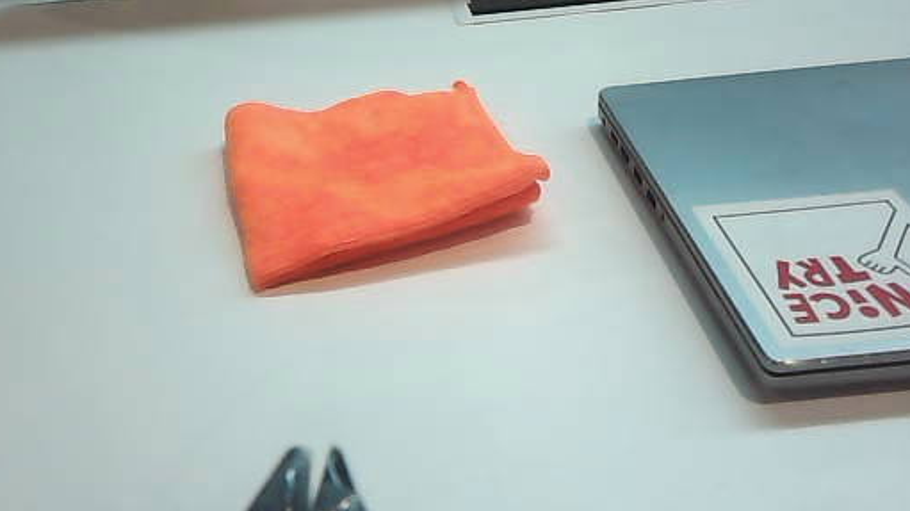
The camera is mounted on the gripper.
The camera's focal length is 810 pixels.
Measured left/right from the fingertips, the laptop at [796, 182] sits 19.5 centimetres to the right.
Ignoring sideways offset, the laptop at [796, 182] is ahead of the fingertips along the approach axis by 26.4 centimetres.
